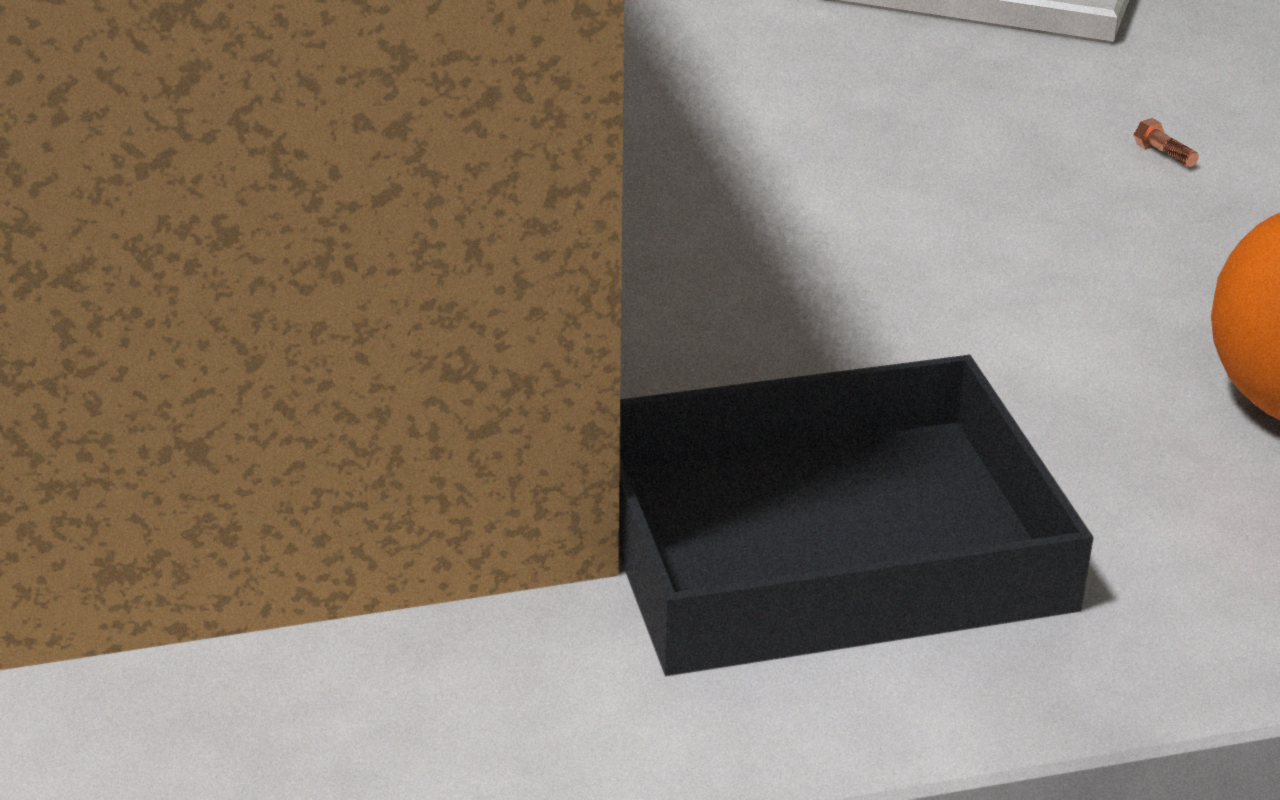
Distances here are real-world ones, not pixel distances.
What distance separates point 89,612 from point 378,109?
0.493 ft

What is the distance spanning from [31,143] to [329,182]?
0.064m

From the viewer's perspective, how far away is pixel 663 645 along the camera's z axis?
52.8 cm

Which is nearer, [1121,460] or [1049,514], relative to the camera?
[1049,514]

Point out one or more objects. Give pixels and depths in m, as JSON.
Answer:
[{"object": "tray", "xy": [838, 507], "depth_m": 0.584}]

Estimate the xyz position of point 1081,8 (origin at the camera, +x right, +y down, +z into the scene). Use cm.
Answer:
(17.1, -15.2, 83.2)

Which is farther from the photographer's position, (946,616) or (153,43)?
(946,616)

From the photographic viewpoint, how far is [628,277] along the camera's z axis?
0.687m

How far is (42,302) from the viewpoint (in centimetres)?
47.6

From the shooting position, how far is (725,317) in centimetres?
66.8

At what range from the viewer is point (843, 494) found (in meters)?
0.589

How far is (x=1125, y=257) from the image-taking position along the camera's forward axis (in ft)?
2.303

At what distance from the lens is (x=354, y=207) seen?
1.584ft

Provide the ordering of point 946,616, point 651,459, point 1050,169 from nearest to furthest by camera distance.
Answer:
point 946,616, point 651,459, point 1050,169

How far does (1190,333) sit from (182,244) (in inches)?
13.02

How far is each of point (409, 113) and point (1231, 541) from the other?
25.6 centimetres

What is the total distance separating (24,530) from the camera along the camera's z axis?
509 mm

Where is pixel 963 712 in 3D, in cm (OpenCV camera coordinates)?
(7.9, 7.6, 52.2)
